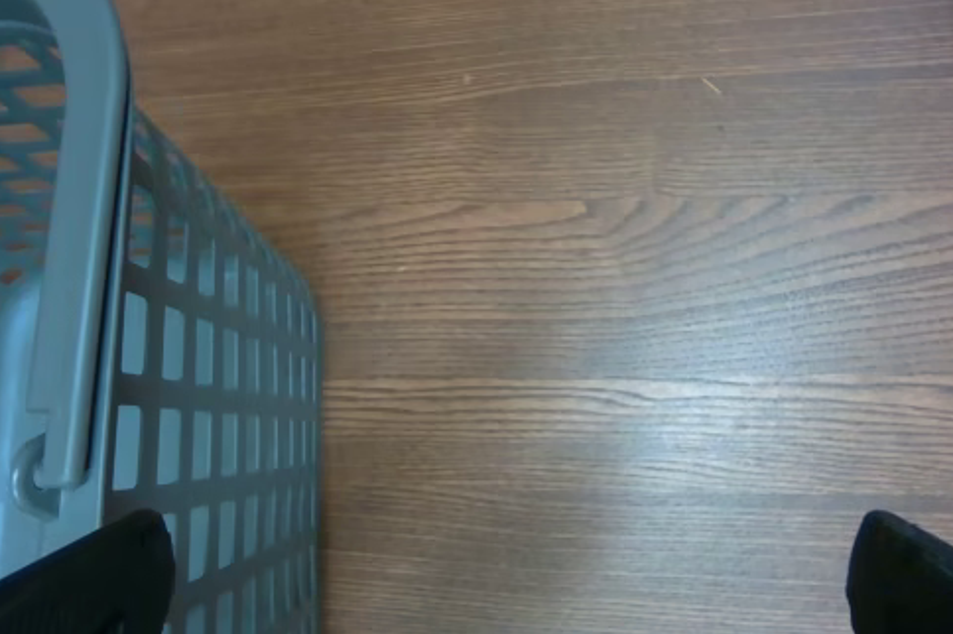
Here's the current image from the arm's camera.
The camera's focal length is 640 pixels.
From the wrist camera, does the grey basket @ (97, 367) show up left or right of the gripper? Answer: left
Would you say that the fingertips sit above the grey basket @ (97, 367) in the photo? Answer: no
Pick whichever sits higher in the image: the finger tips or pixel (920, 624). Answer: the finger tips
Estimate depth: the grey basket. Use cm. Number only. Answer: 16.2
